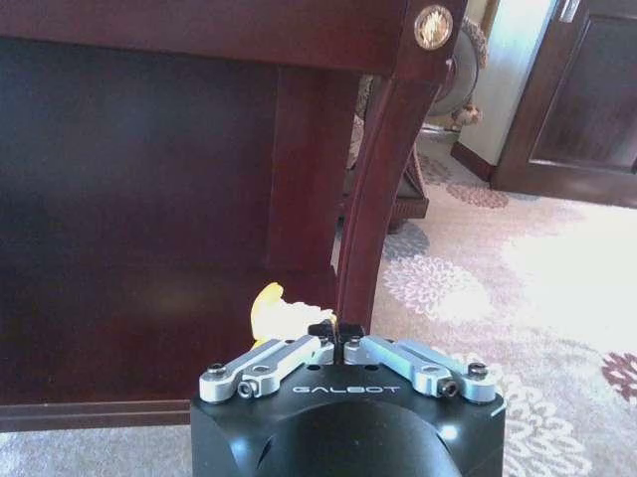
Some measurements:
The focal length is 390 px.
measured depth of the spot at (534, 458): 0.768 m
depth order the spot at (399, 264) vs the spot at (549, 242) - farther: the spot at (549, 242)
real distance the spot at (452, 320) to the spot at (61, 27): 1.064 m
